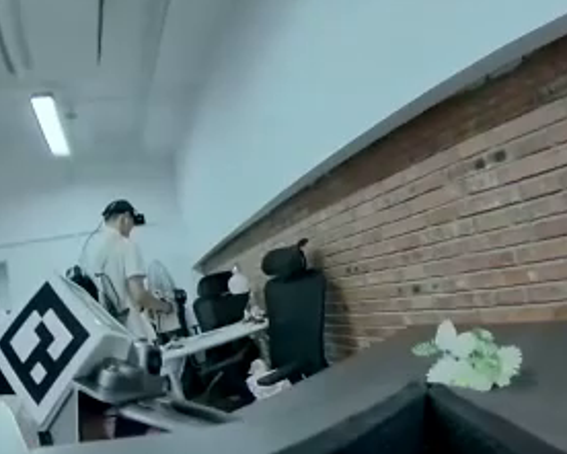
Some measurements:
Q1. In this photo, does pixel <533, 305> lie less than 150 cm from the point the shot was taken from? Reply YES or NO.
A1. YES.

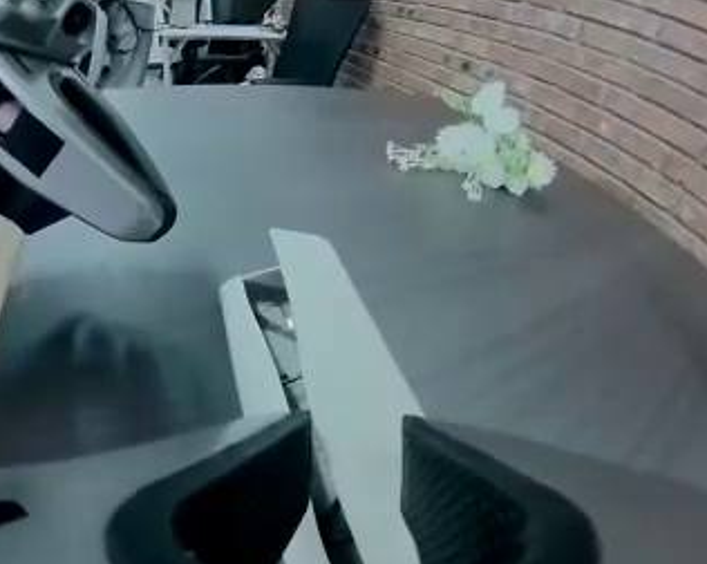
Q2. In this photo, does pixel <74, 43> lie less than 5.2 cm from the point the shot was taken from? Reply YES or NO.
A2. NO.

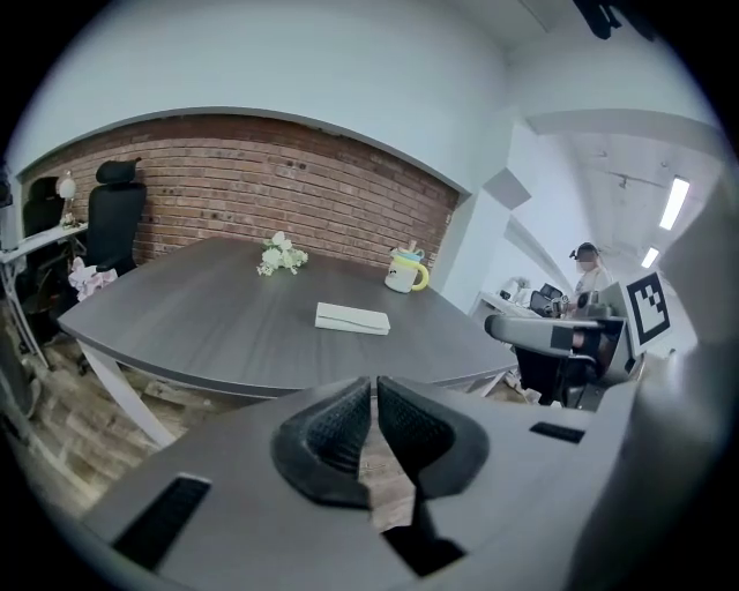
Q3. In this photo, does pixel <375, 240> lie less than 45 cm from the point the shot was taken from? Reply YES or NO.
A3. NO.

